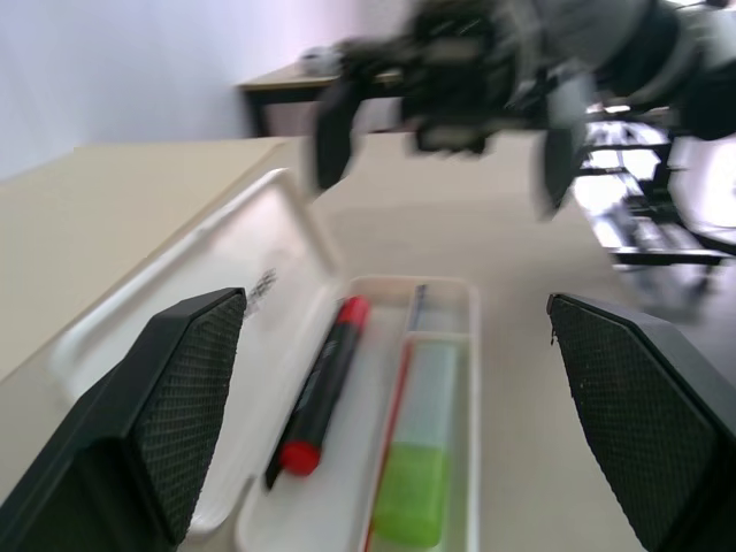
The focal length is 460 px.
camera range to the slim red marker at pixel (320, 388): 25.8 cm
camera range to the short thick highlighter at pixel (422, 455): 21.8 cm
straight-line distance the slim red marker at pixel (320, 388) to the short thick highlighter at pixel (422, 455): 7.1 cm
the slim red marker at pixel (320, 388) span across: 2.2 cm
